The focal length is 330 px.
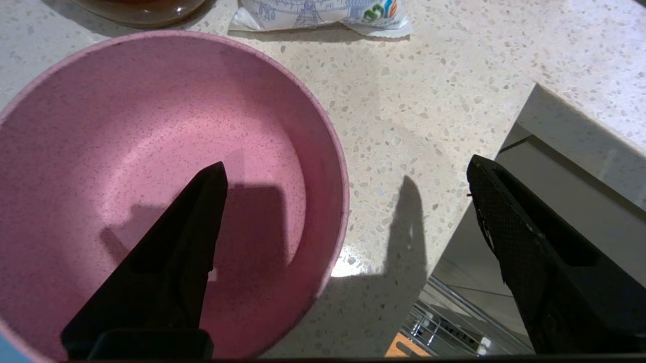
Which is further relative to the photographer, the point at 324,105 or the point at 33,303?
the point at 324,105

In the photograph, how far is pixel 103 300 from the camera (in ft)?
0.223

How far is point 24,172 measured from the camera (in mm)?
120

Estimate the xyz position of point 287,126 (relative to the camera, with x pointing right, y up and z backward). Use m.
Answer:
(-0.017, 0.029, -0.160)

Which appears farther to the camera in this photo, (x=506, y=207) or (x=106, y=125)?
(x=106, y=125)

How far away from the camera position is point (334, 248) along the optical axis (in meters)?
0.116

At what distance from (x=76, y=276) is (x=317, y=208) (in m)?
0.103

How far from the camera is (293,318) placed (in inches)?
4.43

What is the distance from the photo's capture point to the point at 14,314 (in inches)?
3.94

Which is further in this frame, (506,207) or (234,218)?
(234,218)

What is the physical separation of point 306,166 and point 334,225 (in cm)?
4.6

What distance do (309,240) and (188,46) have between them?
9.6cm

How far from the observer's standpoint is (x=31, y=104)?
4.53 inches

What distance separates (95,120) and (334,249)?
0.382 feet

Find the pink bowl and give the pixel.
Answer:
(151, 151)

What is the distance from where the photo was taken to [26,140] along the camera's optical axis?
0.119 metres

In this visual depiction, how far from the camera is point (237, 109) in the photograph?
16.4cm

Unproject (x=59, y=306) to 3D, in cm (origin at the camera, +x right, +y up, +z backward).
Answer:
(-9.4, -4.3, -11.6)
